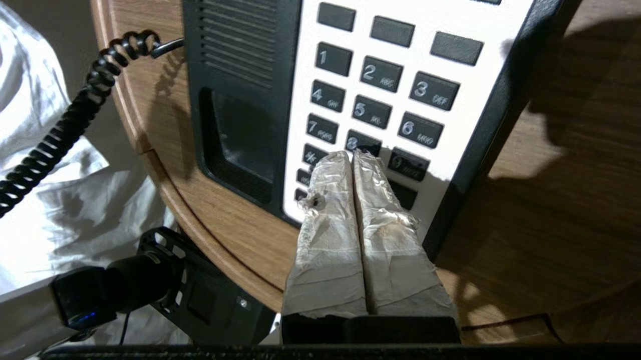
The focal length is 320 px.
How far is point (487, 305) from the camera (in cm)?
16.7
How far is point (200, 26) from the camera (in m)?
0.149
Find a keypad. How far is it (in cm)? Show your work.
Location: (332, 55)
Edges: (316, 53), (350, 64)
Size in pixels = √((350 − 316)² + (64 − 53)²) = 36 px
Physical size ≈ 1.4 cm
Depth = focal length × physical size / size in pixels = 320 × 1.4 / 36 = 12.4 cm
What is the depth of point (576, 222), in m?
0.131
